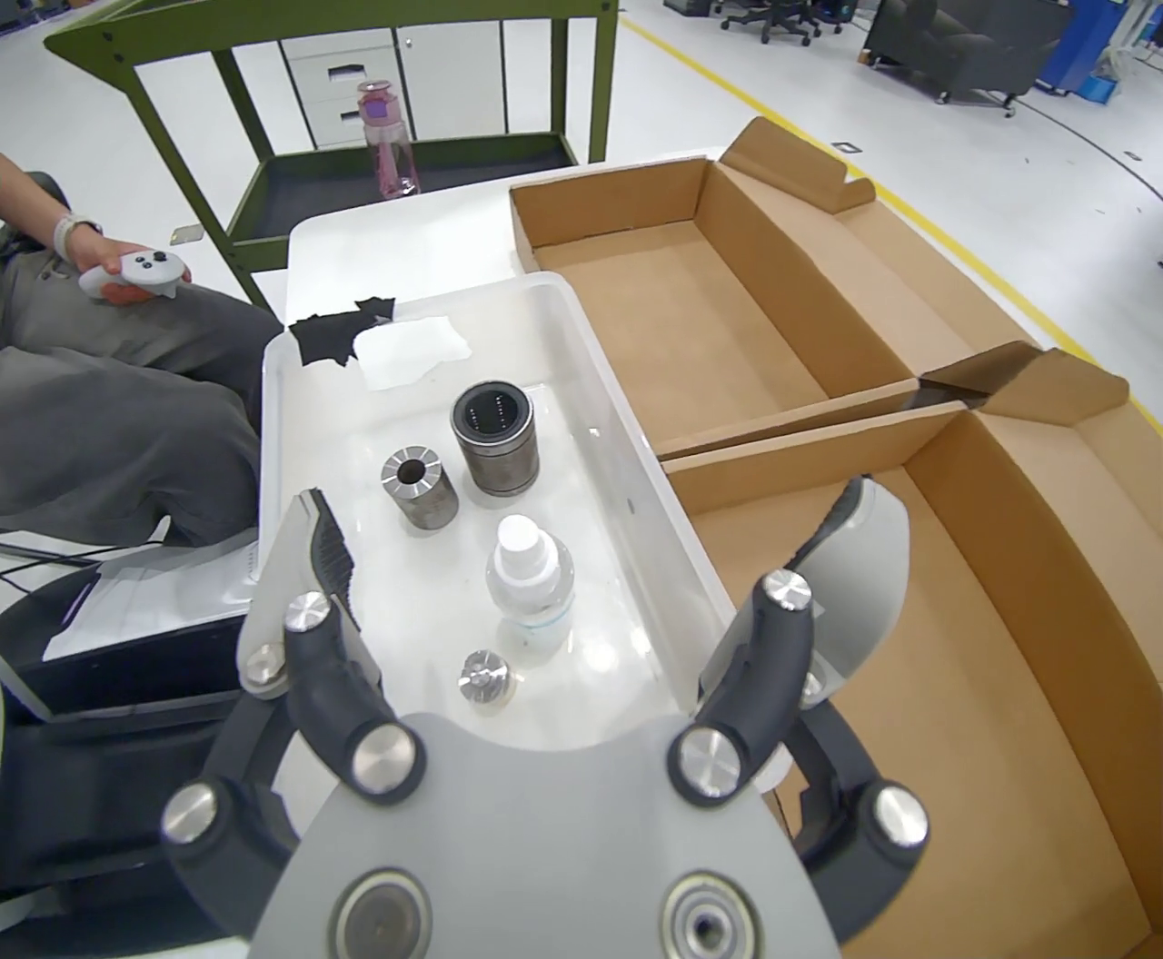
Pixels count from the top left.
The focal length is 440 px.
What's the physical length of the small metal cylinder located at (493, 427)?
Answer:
It comes to about 80 mm.
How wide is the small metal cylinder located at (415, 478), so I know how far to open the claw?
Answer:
Best guess: 35 mm.
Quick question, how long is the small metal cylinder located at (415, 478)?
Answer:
Around 60 mm long.
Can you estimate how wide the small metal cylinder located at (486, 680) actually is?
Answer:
30 mm or so.
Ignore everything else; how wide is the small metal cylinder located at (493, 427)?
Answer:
Around 46 mm, I'd say.
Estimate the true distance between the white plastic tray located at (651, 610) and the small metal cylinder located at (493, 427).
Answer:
Around 160 mm.
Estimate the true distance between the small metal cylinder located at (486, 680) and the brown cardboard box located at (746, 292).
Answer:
About 410 mm.
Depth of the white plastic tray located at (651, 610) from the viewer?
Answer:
It's 270 mm away.
